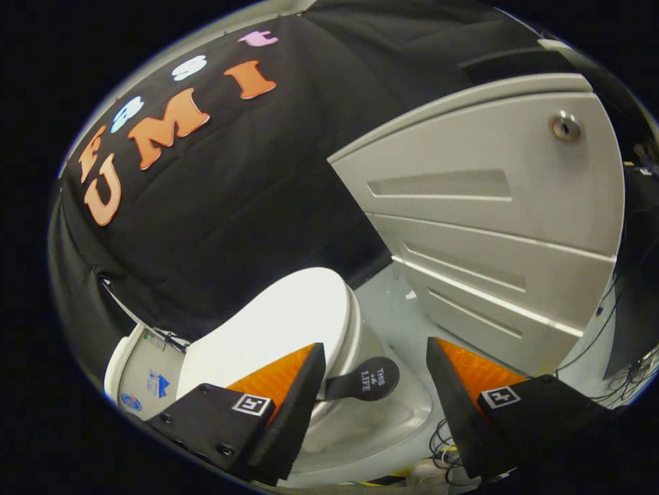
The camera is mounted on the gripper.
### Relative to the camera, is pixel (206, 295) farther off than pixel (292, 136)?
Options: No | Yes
Yes

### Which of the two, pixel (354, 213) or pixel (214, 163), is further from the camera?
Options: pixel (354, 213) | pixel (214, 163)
pixel (354, 213)

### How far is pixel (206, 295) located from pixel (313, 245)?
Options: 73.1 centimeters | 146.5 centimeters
73.1 centimeters

